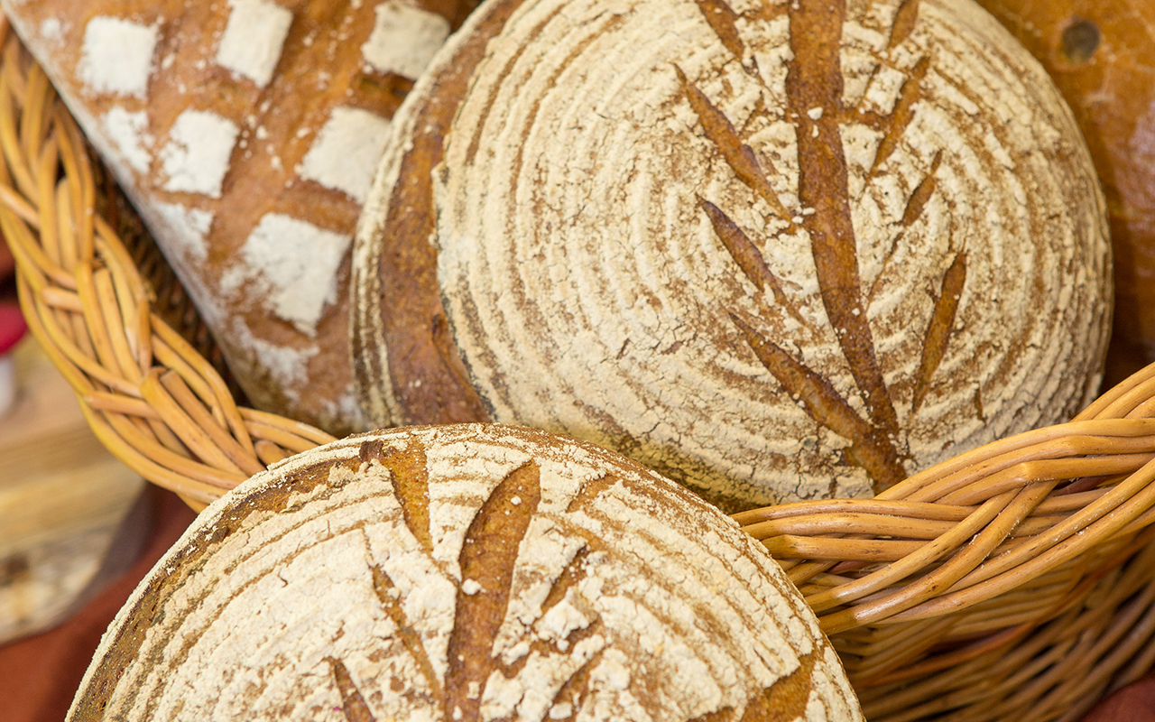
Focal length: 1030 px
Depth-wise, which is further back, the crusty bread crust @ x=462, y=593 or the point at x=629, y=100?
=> The point at x=629, y=100
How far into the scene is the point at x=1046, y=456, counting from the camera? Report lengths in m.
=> About 0.33 m
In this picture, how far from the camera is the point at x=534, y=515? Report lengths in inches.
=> About 12 in
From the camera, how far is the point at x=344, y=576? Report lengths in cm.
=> About 29 cm
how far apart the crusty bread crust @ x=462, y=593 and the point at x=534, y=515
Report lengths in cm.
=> About 3 cm
